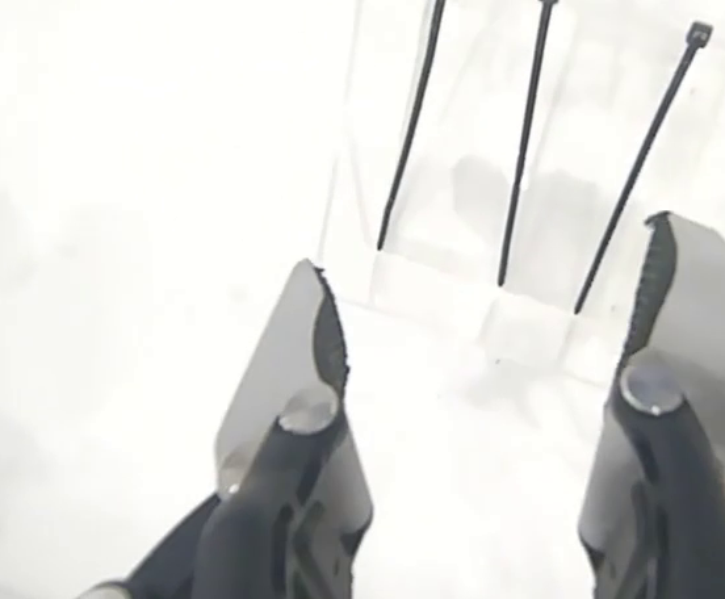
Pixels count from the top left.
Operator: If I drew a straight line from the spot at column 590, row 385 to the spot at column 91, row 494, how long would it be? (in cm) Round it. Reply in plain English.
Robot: Taking depth into account, the spot at column 590, row 385 and the spot at column 91, row 494 are 25 cm apart.
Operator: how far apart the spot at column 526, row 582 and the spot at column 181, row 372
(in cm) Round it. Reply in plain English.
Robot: distance from the spot at column 526, row 582 to the spot at column 181, row 372 is roughly 17 cm
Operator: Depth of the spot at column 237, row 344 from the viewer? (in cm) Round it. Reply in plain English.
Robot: From the lens, the spot at column 237, row 344 is about 26 cm away.
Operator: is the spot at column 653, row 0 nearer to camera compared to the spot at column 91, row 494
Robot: Yes
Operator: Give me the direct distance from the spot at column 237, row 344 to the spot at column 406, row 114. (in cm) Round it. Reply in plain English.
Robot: The real-world distance between the spot at column 237, row 344 and the spot at column 406, row 114 is approximately 12 cm.
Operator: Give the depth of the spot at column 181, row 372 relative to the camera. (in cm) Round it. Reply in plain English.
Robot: The estimated depth of the spot at column 181, row 372 from the camera is 27 cm.
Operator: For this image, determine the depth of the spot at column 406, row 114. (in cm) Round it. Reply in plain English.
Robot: The spot at column 406, row 114 appears at a camera distance of 19 cm.
